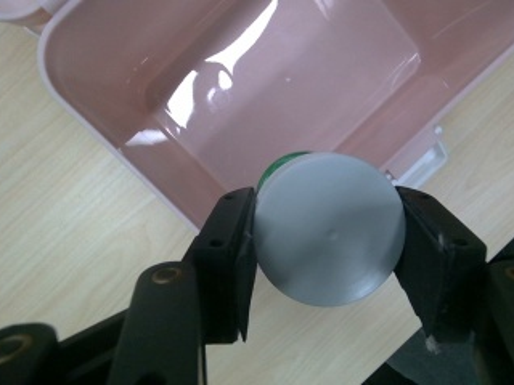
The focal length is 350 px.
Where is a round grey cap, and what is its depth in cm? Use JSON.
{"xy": [328, 230], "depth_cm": 9.0}
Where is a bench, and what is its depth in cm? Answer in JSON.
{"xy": [37, 225], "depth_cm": 28.5}
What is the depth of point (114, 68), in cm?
23.3
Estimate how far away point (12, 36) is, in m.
0.26
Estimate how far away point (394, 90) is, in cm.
30.2
